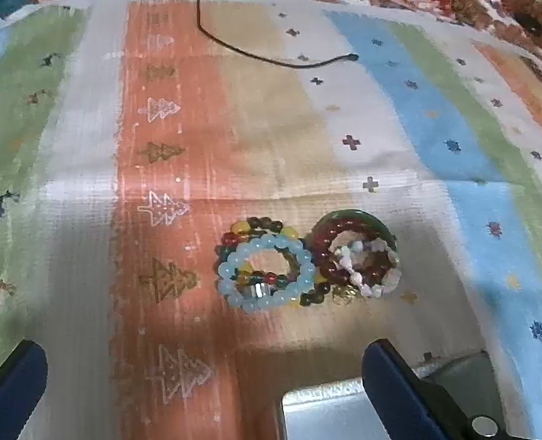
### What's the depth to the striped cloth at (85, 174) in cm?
30.3cm

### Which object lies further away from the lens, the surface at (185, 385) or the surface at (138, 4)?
the surface at (138, 4)

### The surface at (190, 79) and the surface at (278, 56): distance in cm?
12.7cm

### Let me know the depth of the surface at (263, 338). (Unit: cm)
25.6cm

